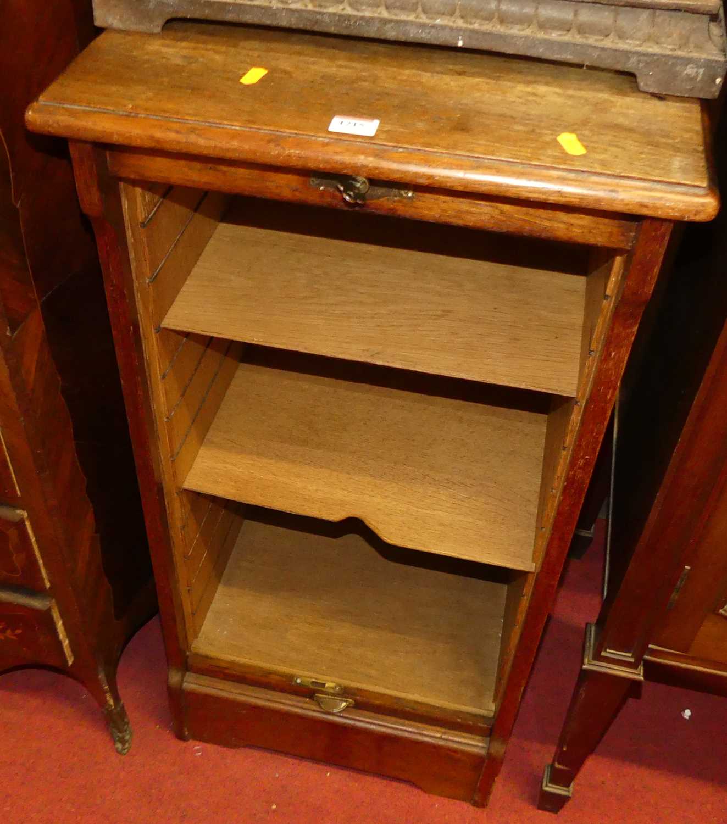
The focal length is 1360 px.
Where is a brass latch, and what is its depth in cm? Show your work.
Position in the image: (359, 188)
Edge pixels: (311, 182), (413, 195)
Apparent span = sqrt((413 - 311)**2 + (195 - 182)**2) = 103 px
Real span ~ 8.0 cm
Depth = focal length * real span / apparent span = 1360 * 8.0 / 103 = 105.6 cm
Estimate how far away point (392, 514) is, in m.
1.344
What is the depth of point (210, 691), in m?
1.513
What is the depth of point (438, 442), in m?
1.402
